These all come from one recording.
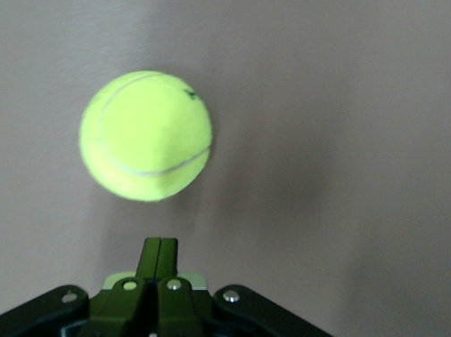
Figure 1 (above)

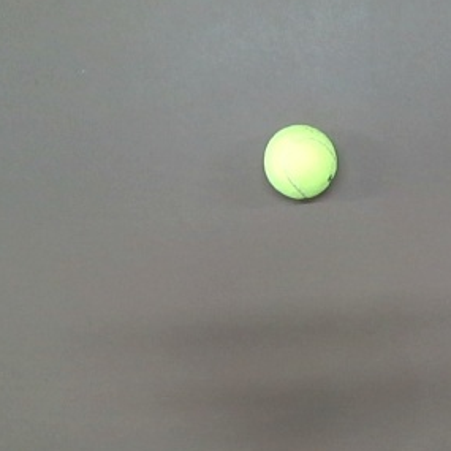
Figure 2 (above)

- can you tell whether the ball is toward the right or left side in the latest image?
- right
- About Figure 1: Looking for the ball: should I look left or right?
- left
